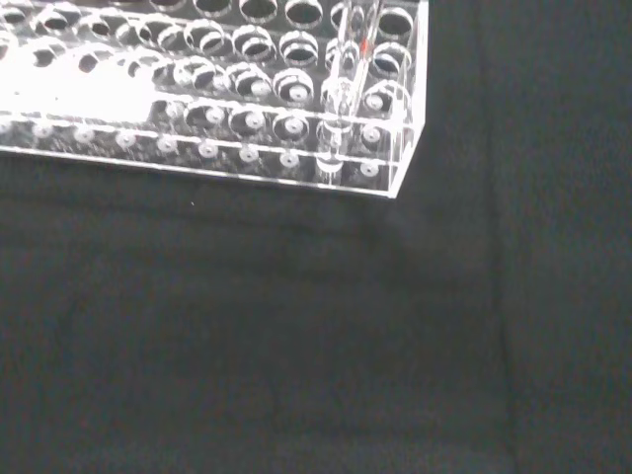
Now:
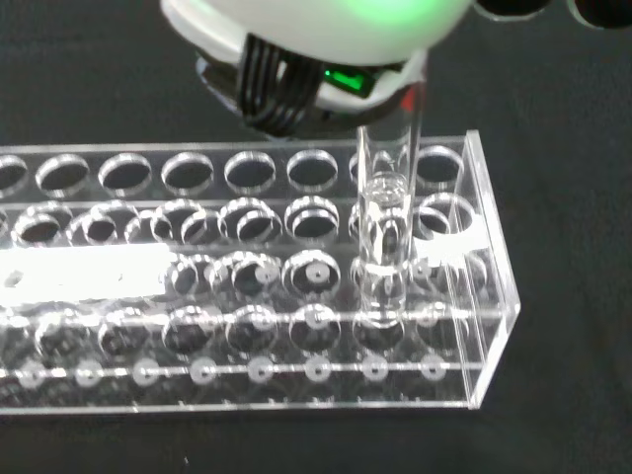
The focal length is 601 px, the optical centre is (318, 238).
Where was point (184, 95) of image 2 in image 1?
out of view
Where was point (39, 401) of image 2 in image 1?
[88, 152]
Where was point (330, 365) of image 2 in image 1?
[298, 151]
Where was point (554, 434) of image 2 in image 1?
[440, 220]
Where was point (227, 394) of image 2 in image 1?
[223, 165]
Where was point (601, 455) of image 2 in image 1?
[467, 237]
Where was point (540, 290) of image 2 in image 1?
[457, 128]
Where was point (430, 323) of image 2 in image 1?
[373, 140]
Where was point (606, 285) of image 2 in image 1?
[505, 131]
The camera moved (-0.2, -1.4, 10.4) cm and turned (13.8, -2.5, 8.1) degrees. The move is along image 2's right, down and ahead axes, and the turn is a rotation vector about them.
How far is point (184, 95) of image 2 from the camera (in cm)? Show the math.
Match in image 1: out of view, so can't triangulate
Depth by eye ≈ 37.1 cm
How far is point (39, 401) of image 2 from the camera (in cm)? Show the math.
Match in image 1: (88, 152)
Lens distortion: small
Without the rotation = (88, 152) rotated by (-13.8, 2.5, -8.1) degrees = (118, 328)
Shift in x = 118 - 39 = 79 px
Pixels from centre = 118 - 318 = -200 px
Depth = (focal length · move right - pixels from centre · move ahead) / shift = (601 · (-0.2) - (-200) · 10.4) / 79 = (-120.2 - (-2080)) / 79 = 1959.8 / 79 = 24.8 cm
